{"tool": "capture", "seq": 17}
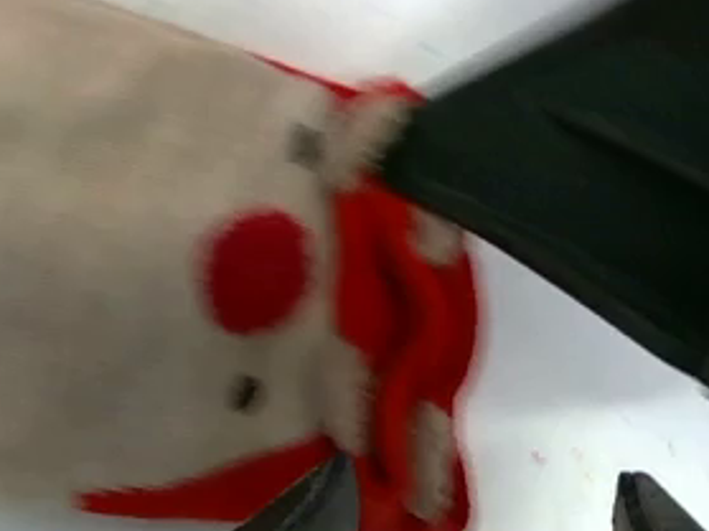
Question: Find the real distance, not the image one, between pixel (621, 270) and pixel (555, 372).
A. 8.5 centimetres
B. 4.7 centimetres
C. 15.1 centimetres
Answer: A.

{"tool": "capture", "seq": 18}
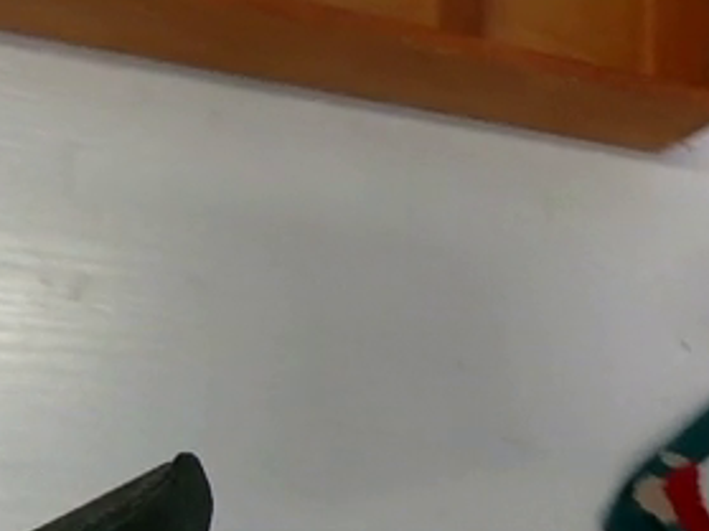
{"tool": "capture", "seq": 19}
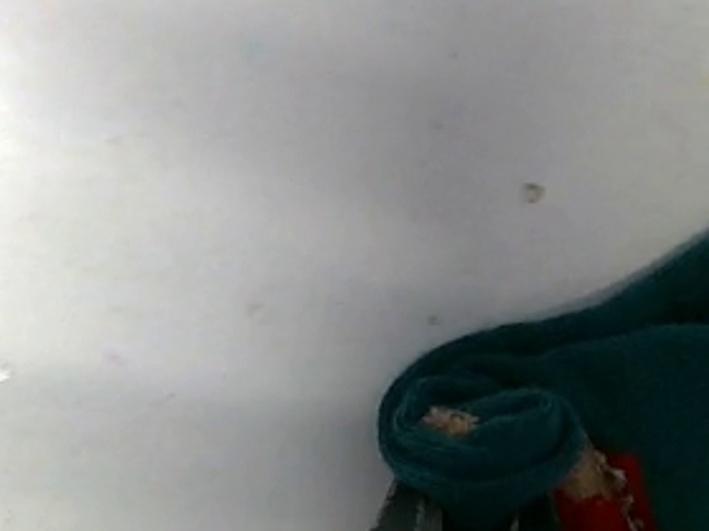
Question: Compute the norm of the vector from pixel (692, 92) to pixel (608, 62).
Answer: 1.4 centimetres

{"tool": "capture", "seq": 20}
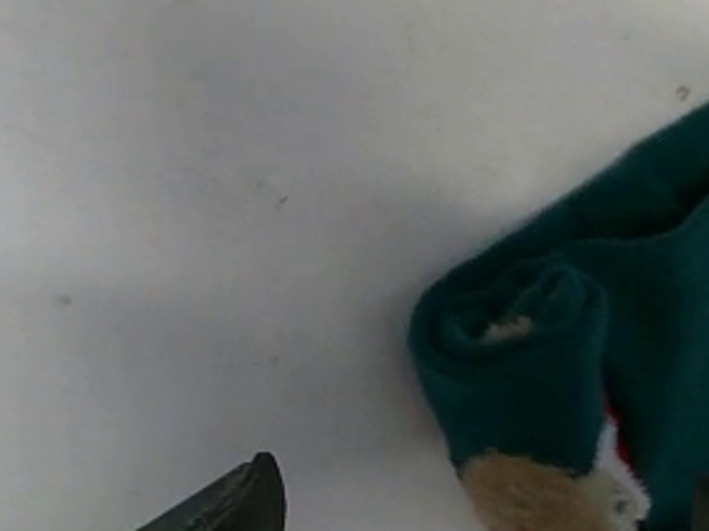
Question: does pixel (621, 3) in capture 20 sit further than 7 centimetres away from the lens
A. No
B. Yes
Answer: B.

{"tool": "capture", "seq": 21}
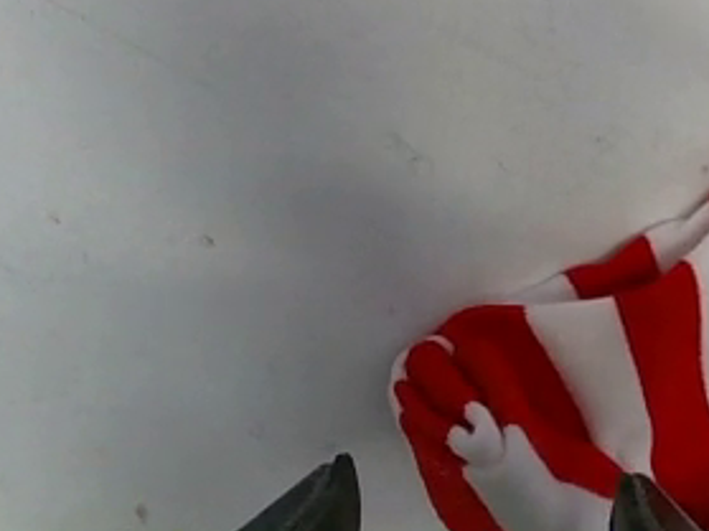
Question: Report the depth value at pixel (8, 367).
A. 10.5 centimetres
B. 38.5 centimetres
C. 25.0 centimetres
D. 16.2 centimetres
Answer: D.

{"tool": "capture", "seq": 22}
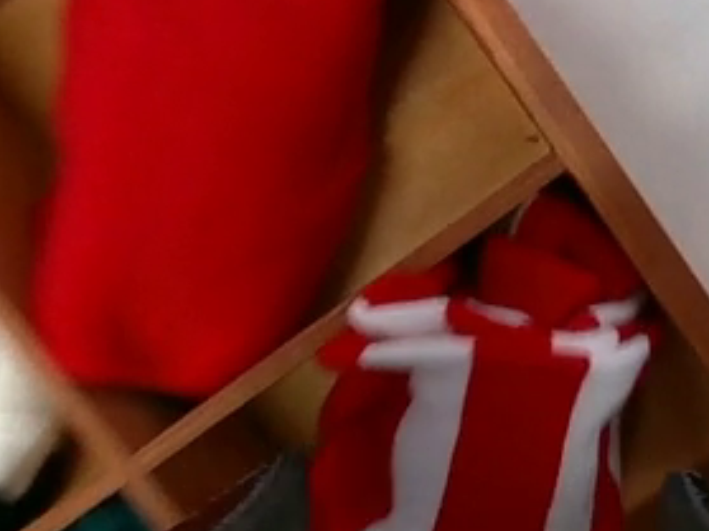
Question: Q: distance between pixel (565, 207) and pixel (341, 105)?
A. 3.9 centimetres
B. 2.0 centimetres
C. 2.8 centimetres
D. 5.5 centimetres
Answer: A.

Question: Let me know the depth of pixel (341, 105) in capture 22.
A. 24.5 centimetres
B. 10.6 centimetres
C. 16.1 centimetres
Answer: C.

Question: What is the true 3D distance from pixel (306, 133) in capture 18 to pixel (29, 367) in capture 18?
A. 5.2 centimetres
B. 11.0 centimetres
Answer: B.

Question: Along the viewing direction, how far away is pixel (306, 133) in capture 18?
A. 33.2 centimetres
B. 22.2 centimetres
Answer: A.

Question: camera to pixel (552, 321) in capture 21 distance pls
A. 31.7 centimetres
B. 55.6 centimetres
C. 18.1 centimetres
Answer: C.

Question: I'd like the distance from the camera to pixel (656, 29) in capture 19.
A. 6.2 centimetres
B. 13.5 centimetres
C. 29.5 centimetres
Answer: B.

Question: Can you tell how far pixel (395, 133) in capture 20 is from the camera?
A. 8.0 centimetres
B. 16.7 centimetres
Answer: B.

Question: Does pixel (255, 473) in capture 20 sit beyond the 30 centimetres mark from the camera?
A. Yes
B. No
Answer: B.

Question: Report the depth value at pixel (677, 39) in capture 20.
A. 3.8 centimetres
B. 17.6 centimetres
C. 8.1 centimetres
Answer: B.

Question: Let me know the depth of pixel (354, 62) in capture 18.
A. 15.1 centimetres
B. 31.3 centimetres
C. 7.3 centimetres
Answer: B.

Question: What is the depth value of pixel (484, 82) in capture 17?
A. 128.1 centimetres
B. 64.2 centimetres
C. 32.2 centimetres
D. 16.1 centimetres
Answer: D.

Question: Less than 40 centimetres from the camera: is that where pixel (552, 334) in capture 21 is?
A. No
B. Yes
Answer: B.

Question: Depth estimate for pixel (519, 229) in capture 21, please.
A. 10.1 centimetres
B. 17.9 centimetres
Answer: B.

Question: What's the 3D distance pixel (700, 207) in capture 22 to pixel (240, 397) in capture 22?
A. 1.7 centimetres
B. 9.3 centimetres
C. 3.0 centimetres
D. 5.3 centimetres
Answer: B.

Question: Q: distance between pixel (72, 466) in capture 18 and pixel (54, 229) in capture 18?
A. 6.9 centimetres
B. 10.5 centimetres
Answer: A.

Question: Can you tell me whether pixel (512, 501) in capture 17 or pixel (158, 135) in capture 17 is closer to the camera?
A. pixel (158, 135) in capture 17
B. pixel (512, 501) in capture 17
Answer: A.

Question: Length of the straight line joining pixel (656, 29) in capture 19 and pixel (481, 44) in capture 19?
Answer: 2.5 centimetres

